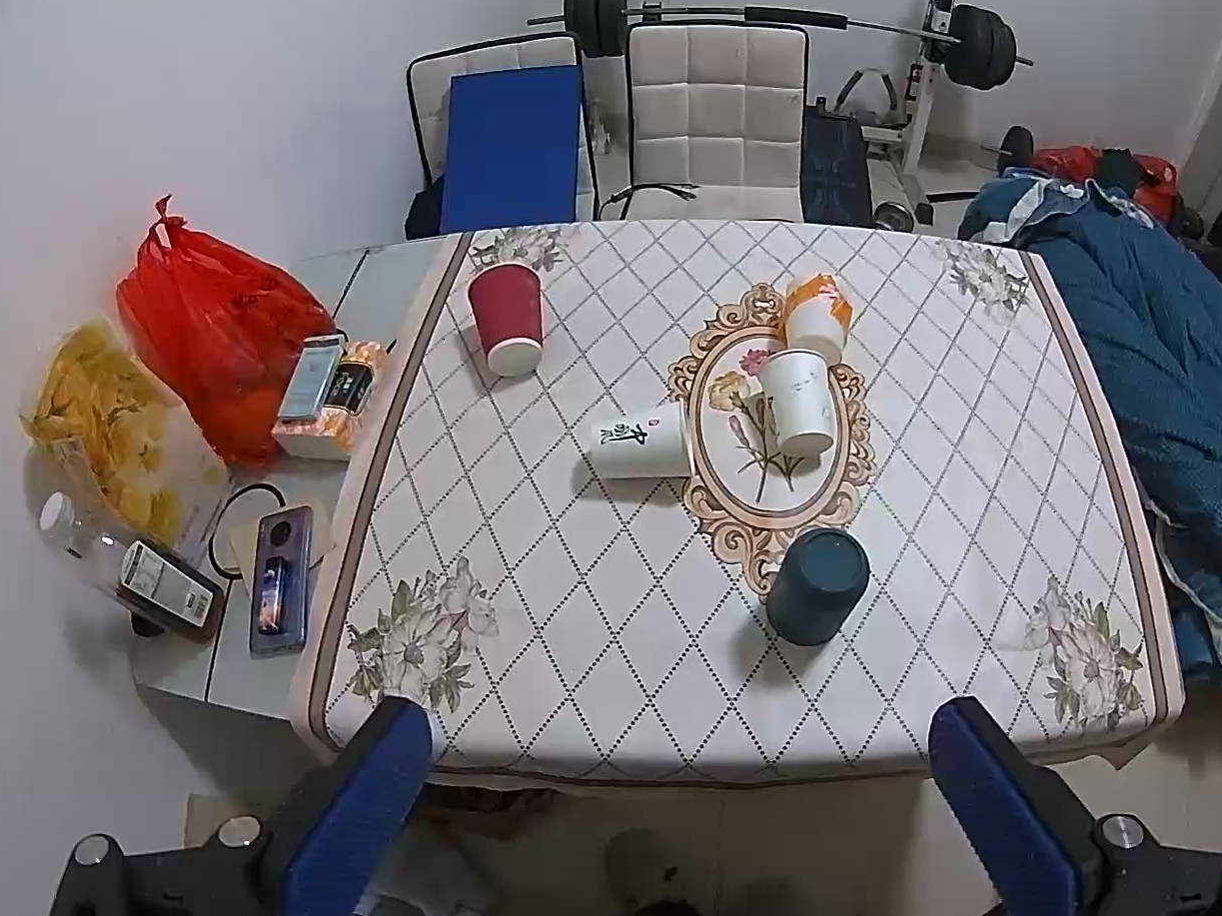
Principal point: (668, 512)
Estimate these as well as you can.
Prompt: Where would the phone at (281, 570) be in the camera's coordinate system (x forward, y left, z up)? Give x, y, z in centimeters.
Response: (53.5, 40.5, -5.0)

